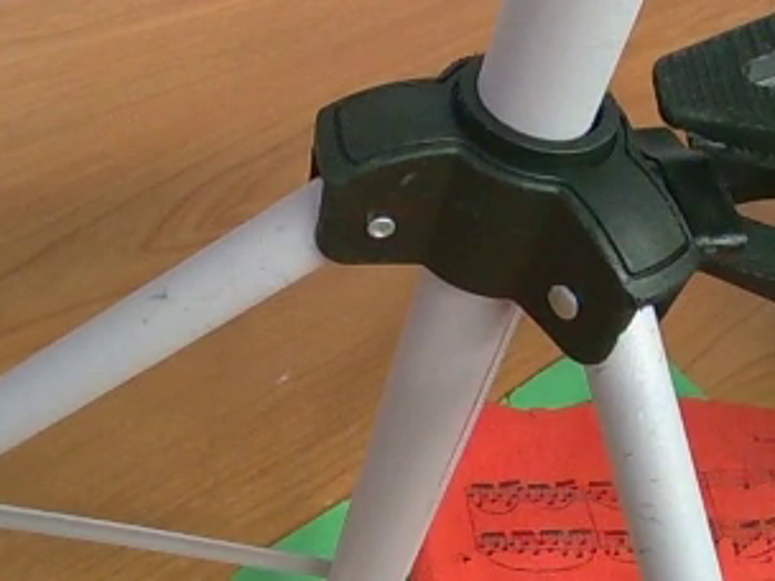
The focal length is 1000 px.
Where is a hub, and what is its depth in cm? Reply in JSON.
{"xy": [503, 202], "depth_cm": 14.4}
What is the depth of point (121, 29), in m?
0.534
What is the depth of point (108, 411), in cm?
37.7
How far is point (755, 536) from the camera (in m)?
0.386
